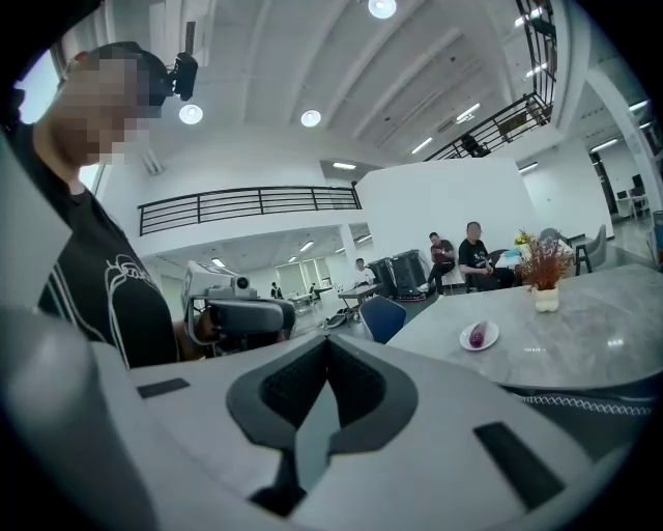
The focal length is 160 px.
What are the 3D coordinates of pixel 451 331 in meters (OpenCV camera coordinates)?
(0.490, 0.277, 0.512)

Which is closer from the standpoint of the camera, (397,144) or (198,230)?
(198,230)

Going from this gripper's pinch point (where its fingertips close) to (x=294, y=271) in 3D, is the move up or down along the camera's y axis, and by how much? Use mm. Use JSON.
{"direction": "down", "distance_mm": 334}

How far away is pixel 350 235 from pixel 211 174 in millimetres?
4516

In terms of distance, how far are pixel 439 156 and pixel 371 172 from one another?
2.612 metres

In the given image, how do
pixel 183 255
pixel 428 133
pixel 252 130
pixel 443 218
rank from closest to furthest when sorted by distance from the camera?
pixel 443 218 < pixel 183 255 < pixel 252 130 < pixel 428 133

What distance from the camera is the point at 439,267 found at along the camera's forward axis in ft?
8.948

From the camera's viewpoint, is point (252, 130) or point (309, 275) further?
point (309, 275)

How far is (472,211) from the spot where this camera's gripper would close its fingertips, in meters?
3.783

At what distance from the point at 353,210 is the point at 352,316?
11.152ft

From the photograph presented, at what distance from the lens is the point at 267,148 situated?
4283 millimetres

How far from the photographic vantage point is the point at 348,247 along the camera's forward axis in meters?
4.786

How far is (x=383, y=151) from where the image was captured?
21.901 ft

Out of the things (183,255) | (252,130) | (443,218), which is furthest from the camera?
(252,130)

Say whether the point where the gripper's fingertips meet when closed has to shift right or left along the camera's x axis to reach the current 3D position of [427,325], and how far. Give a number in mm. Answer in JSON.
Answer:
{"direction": "right", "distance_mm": 471}

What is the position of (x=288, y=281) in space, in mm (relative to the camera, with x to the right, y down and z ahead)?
(-1874, 848, 6924)

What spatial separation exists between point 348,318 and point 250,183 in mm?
4482

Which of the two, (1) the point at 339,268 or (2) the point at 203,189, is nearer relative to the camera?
(2) the point at 203,189

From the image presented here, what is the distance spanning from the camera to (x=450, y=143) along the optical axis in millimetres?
3448

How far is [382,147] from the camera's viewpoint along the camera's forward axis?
21.426ft

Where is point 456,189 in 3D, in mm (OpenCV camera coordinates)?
(2639, -1537, 2576)

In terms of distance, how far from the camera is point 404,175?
3579mm

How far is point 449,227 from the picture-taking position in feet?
9.425

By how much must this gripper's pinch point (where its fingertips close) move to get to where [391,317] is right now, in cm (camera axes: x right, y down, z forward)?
(46.5, 36.0, 99.0)

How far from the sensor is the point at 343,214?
4827 mm

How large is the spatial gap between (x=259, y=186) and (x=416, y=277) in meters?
4.782

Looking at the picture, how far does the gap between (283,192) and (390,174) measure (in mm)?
3126
